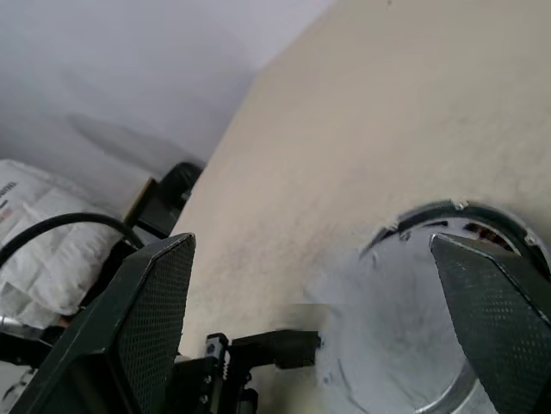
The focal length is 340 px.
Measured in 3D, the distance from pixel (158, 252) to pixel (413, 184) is 18 centimetres.
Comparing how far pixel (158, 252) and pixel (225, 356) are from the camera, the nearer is pixel (158, 252).
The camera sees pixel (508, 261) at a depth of 7 centimetres.
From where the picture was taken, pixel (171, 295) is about 8 centimetres away.
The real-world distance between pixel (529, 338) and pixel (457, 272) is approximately 3 centimetres.
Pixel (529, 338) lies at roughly 6 centimetres from the camera.
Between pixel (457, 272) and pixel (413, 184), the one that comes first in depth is pixel (457, 272).
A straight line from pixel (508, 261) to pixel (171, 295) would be 8 centimetres long.
